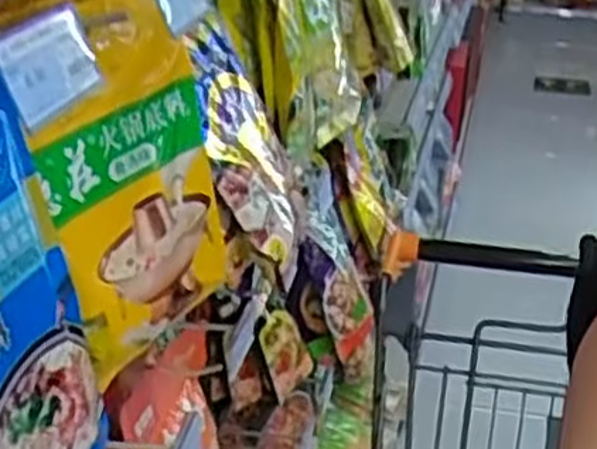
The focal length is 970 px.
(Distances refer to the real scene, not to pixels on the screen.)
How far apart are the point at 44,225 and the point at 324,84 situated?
816 millimetres

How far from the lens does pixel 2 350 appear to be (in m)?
0.531

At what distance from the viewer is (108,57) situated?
653 mm

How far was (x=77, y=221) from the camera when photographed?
64.4cm

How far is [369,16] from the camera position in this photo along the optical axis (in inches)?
58.86

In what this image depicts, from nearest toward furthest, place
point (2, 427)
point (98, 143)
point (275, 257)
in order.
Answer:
point (2, 427), point (98, 143), point (275, 257)

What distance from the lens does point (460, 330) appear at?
1153 millimetres

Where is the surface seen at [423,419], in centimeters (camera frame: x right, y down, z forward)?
(13.8, 21.5, 104.6)

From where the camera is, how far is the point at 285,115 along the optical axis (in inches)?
46.58

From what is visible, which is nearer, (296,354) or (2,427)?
(2,427)

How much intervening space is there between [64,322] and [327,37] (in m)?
0.891

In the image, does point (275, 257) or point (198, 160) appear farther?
point (275, 257)

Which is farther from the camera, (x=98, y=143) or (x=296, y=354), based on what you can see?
(x=296, y=354)

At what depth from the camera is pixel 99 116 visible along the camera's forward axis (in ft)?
2.200

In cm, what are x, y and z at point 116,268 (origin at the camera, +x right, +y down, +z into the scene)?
(-12.5, 3.1, 67.3)

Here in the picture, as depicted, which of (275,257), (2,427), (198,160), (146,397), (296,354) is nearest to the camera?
(2,427)

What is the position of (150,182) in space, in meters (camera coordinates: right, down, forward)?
(-0.104, -0.029, 0.690)

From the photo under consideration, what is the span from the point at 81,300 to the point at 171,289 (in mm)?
96

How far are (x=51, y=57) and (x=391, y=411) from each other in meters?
1.678

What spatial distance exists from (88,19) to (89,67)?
0.191 meters

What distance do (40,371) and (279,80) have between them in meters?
0.664

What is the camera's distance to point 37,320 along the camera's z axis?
22.52 inches

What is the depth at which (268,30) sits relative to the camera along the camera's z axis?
115.2 centimetres
